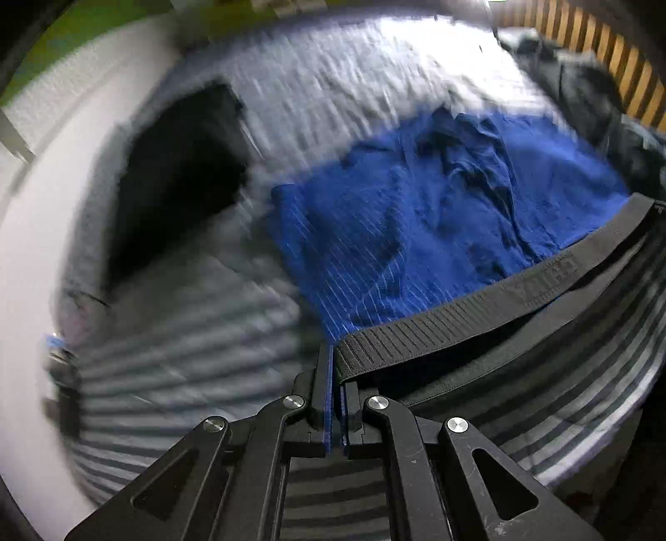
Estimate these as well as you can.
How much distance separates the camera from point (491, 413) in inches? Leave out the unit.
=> 5.7
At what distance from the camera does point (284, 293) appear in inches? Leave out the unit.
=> 8.1
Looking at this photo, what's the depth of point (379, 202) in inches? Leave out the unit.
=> 8.3
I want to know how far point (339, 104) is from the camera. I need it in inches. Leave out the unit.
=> 11.1
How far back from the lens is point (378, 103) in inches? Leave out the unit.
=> 10.7
